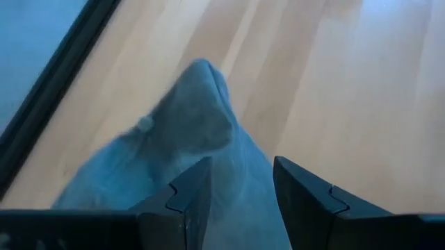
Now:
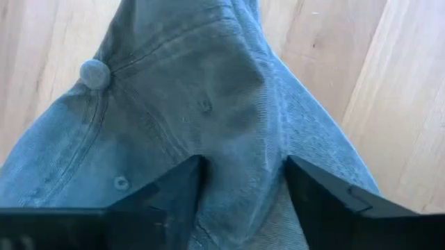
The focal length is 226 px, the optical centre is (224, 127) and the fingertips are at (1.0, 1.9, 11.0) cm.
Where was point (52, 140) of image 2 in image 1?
[109, 159]
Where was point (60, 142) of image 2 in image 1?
[114, 160]
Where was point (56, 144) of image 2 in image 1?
[112, 161]
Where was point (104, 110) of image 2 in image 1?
[144, 144]
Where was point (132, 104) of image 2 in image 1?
[161, 141]
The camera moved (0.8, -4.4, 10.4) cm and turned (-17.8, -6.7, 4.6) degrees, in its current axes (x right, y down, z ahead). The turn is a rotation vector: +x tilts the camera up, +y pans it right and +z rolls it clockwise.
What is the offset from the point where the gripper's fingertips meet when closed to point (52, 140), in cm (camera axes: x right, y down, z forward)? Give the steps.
Match in image 1: (109, 159)
Lens distortion: small
Without the rotation = (109, 159) rotated by (17.8, 6.7, -4.6) degrees = (141, 96)
Shift in x = 141 − 52 = 89 px
Pixels from centre = 141 − 224 = -83 px
Depth = (focal length × move right − pixels from centre × move ahead) / shift = (226 × 0.8 − (-83) × 10.4) / 89 = (180.8 − (-863.2)) / 89 = 1044 / 89 = 11.7 cm
Right of the camera = (x − centre x) × depth / focal length = (52 − 224) × 11.7 / 226 = -8.9 cm
Down from the camera = (y − centre y) × depth / focal length = (140 − 127) × 11.7 / 226 = 0.7 cm
Offset = (right, down, depth) − fingertips = (-8.9, 0.7, 11.7) − (1.0, 1.9, 11.0) = (-9.9, -1.2, 0.7) cm
Between the fingers? no
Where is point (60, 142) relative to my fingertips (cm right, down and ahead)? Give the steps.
Match in image 1: (114, 160)
Lens distortion: small
Without the rotation = (114, 160) rotated by (17.8, 6.7, -4.6) degrees = (145, 97)
Shift in x = 145 − 60 = 85 px
Pixels from centre = 145 − 224 = -79 px
Depth = (focal length × move right − pixels from centre × move ahead) / shift = (226 × 0.8 − (-79) × 10.4) / 85 = (180.8 − (-821.6)) / 85 = 1002.4 / 85 = 11.8 cm
Right of the camera = (x − centre x) × depth / focal length = (60 − 224) × 11.8 / 226 = -8.6 cm
Down from the camera = (y − centre y) × depth / focal length = (142 − 127) × 11.8 / 226 = 0.8 cm
Offset = (right, down, depth) − fingertips = (-8.6, 0.8, 11.8) − (1.0, 1.9, 11.0) = (-9.6, -1.1, 0.8) cm
Between the fingers? no
